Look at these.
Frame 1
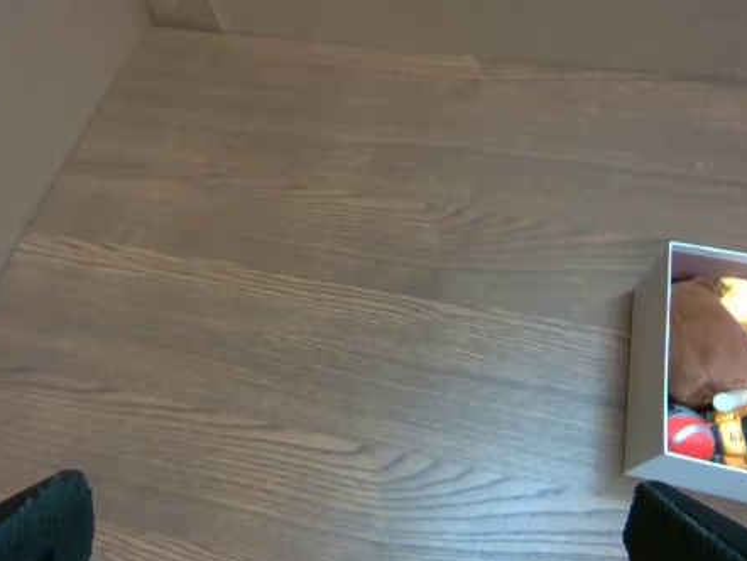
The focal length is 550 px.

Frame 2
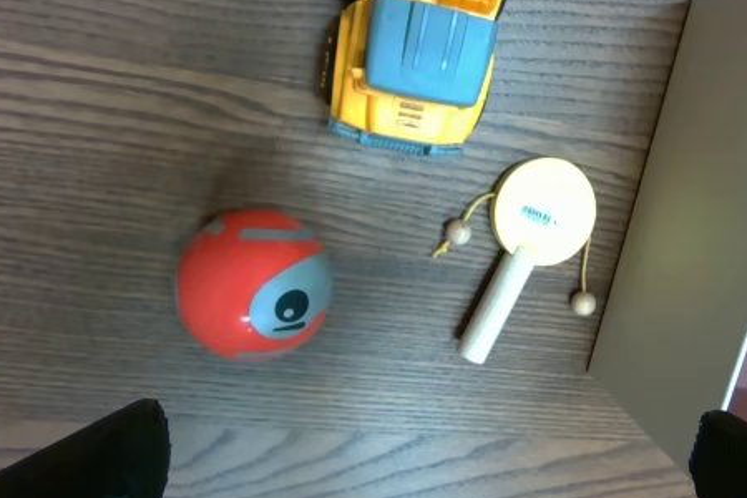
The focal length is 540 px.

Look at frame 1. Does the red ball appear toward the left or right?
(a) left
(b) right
b
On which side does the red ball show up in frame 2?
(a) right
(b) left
b
